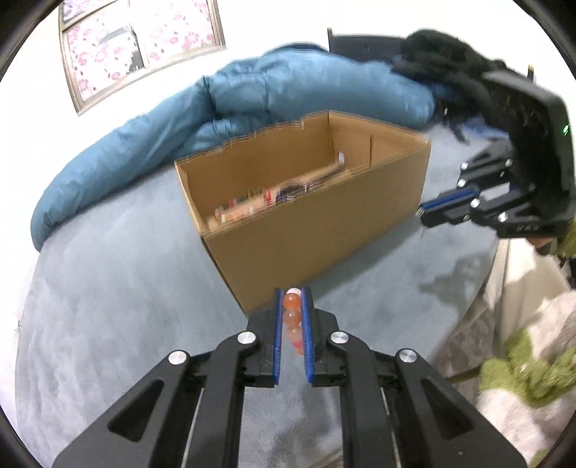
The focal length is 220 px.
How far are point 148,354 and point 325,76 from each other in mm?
663

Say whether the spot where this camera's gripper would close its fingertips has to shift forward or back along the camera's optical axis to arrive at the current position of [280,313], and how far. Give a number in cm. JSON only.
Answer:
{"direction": "back", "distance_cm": 3.3}

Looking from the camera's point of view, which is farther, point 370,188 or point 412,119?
point 412,119

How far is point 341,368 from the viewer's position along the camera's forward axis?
67 millimetres

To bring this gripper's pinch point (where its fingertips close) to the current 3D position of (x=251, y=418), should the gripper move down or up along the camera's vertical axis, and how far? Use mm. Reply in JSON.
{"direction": "down", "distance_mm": 110}

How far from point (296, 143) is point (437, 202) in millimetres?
283

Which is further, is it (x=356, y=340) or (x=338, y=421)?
(x=338, y=421)

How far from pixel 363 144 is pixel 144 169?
0.62 m

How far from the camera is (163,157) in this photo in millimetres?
586

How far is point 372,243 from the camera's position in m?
0.26

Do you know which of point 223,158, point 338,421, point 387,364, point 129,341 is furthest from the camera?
point 223,158

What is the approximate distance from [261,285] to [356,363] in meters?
0.15

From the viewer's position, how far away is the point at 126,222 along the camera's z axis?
401 mm

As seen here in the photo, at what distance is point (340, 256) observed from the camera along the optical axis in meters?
0.25

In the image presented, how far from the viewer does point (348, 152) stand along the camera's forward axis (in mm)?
390

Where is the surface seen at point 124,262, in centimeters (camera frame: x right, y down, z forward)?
(-28.1, 3.3, 30.2)

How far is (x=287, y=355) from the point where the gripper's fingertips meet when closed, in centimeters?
8.2

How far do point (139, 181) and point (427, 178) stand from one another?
2.564 feet

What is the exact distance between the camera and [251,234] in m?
0.17

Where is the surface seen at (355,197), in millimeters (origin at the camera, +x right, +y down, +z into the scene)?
(64, -44, 204)

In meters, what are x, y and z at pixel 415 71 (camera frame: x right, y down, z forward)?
(0.501, -0.675, 0.568)

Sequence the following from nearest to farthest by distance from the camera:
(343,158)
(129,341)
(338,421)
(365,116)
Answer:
(338,421) → (129,341) → (343,158) → (365,116)

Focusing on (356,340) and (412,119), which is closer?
(356,340)

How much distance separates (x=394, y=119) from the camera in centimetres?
52.5

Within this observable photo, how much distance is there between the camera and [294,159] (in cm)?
38.5

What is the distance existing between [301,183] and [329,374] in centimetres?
35.5

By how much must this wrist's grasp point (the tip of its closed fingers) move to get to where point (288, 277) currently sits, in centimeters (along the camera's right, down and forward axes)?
(-0.1, 0.0, 9.1)
